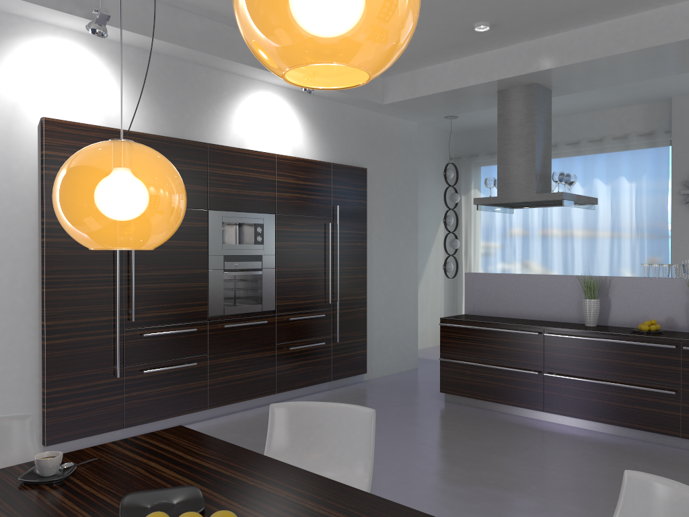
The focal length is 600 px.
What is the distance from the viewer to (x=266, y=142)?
19.4 feet

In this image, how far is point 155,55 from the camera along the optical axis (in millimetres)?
5033

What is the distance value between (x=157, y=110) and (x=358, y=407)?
11.2 feet

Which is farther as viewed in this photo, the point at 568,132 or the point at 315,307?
the point at 568,132

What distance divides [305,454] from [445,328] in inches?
137

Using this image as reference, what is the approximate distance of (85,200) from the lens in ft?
5.03

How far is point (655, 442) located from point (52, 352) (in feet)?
15.4

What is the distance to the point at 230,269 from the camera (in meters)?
6.12

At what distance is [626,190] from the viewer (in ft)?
26.5

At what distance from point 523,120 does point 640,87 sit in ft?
7.31

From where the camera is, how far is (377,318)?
7215 millimetres

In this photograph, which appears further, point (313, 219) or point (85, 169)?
point (313, 219)

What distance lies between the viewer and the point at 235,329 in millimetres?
5591

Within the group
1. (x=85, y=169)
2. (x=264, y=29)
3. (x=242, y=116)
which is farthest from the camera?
(x=242, y=116)

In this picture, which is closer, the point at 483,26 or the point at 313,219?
the point at 483,26

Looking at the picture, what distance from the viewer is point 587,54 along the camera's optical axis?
5.23 m

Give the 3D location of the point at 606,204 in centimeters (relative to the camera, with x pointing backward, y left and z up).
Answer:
(-823, -362, 74)

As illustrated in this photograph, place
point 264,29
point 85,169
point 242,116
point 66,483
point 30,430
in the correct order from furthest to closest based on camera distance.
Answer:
point 242,116 → point 30,430 → point 66,483 → point 85,169 → point 264,29

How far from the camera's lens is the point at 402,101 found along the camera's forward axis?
6682 mm

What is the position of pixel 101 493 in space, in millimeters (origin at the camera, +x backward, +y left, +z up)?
(-1826, 744, -717)

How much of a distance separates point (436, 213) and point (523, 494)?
6317 mm

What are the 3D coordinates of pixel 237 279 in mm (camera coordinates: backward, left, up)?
(-5602, 1008, -199)

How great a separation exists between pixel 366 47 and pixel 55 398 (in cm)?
422
